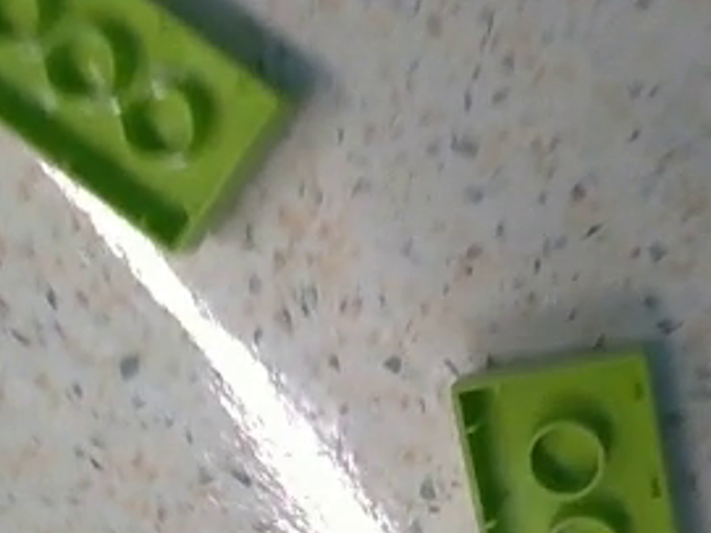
(1) From the camera, how far is the point at (271, 340)?
Solution: 185 mm.
(2) distance from camera to the point at (358, 295)?
Solution: 181 mm.
(3) I'm wondering how far the point at (276, 69) is from the point at (190, 132).
Solution: 20 mm.
(4) For the log: distance between the point at (161, 129) and the point at (271, 340)?
Solution: 40 mm.
